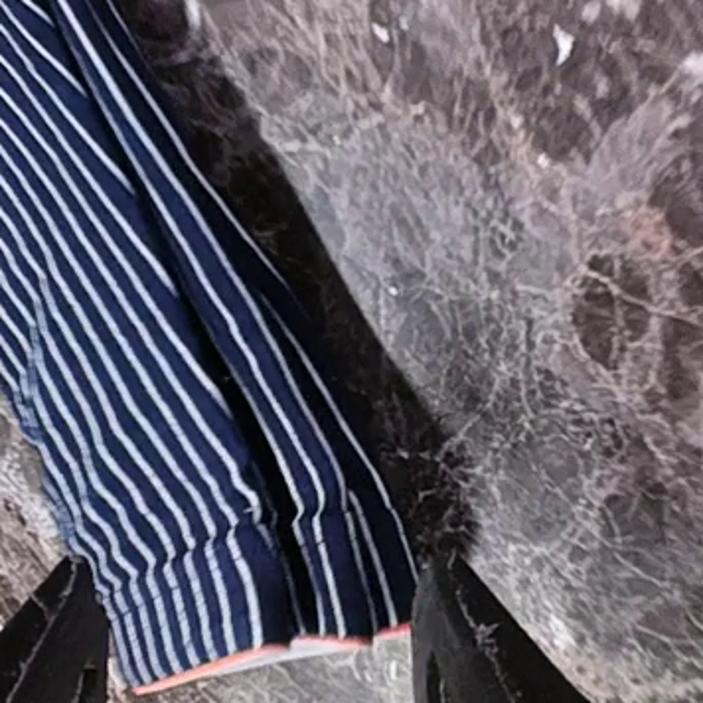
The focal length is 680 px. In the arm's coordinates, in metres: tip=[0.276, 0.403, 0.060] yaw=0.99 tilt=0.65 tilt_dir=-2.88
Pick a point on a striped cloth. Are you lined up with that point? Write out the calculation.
Striped cloth: pixel (220, 494)
Going straight down, the gripper lands at: (323, 562)
Error right in the picture ≈ -0.022 m
Error up in the picture ≈ 0.010 m
Picture right, in the arm's axes = (cos(yaw), sin(yaw)) = (cos(0.99), sin(0.99)) = (0.549, 0.836)
Picture up, in the arm's axes = (-sin(yaw), cos(yaw)) = (-0.836, 0.549)
Move = error right × picture right + error up × picture up = -0.022 × (0.549, 0.836) + 0.010 × (-0.836, 0.549) = (-0.020, -0.013) m
New position = tip + move = (0.276, 0.403) + (-0.020, -0.013) = (0.256, 0.390) m
Distance to move = √((-0.020)² + (-0.013)²) = 0.024 m
Lined up (within 0.02 m)? 0.024 ≥ 0.02, so no
